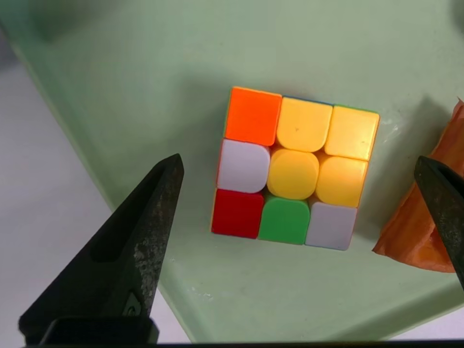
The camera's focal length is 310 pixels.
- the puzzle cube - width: 5.5cm.
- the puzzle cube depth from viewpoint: 11.6cm.
